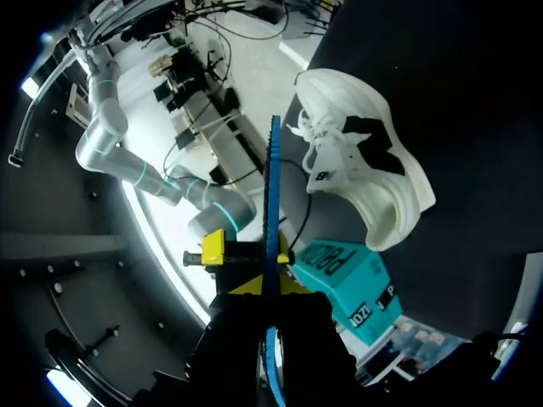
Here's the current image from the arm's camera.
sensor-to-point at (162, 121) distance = 3.05 metres
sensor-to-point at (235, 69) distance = 1.87 metres
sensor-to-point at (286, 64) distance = 1.17 metres
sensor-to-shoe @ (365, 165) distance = 0.18 metres
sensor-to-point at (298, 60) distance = 1.03 metres
